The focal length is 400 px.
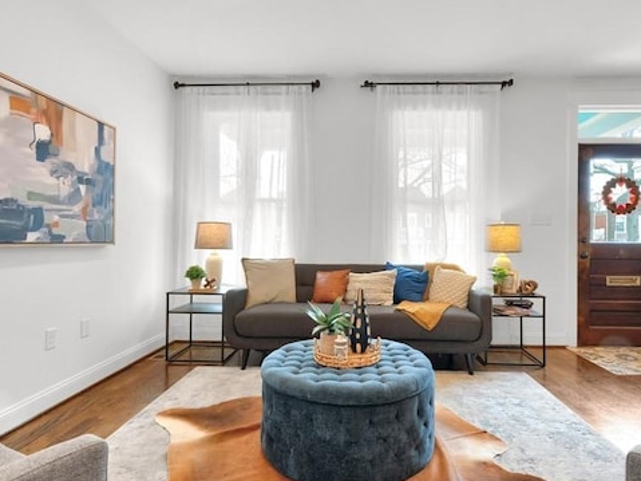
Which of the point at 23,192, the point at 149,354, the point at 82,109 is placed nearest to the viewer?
the point at 23,192

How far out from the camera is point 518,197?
13.6ft

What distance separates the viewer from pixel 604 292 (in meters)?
4.04

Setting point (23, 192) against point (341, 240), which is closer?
point (23, 192)

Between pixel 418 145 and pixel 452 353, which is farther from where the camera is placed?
pixel 418 145

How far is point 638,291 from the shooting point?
13.1 feet

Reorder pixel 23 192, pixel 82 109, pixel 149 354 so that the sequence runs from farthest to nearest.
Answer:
pixel 149 354
pixel 82 109
pixel 23 192

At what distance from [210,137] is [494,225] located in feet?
10.3

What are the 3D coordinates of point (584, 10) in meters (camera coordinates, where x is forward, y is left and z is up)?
(2.83, -1.99, 1.74)

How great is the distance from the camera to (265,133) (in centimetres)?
437

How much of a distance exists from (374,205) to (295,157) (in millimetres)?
1004

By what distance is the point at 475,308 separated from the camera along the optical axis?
3.27 meters

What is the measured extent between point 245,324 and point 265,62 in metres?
2.56

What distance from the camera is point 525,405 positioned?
101 inches

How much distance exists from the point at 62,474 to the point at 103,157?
275 centimetres

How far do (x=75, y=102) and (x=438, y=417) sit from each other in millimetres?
3301

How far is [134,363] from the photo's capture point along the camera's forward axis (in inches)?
145

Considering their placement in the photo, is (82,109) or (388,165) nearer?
(82,109)

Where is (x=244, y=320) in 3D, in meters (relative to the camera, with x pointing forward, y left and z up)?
(3.41, 0.63, -0.68)

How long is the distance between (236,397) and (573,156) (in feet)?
13.4

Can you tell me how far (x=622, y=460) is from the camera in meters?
1.89

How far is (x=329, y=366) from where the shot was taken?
2.01 m

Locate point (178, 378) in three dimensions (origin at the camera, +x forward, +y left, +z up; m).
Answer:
(3.28, 1.12, -1.10)
